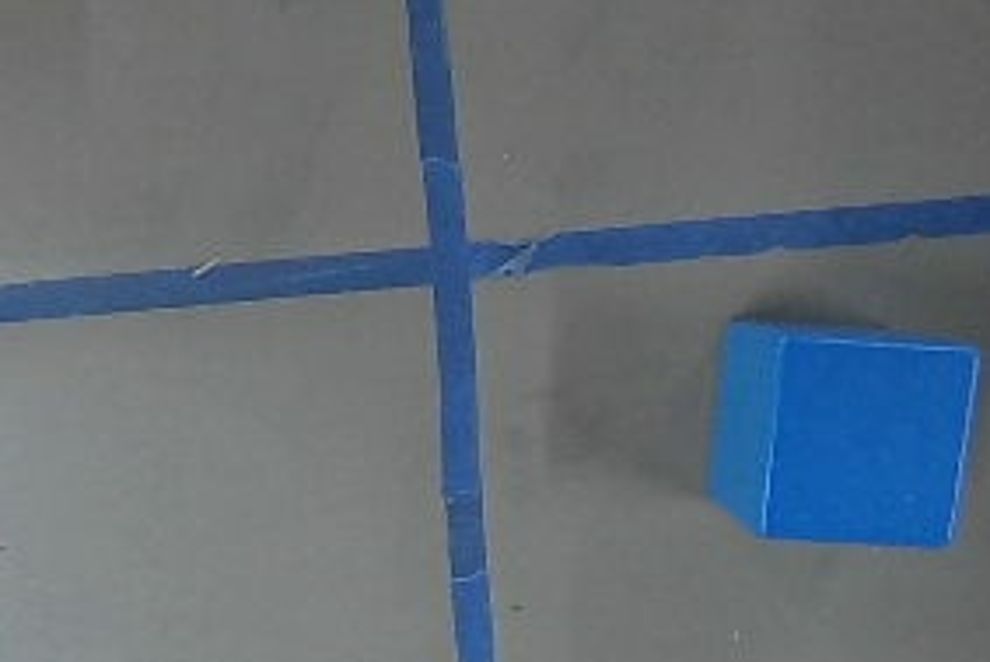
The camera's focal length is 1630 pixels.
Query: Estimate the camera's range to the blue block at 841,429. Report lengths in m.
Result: ~0.384 meters
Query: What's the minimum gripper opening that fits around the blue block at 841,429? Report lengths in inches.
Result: ~2.4 inches
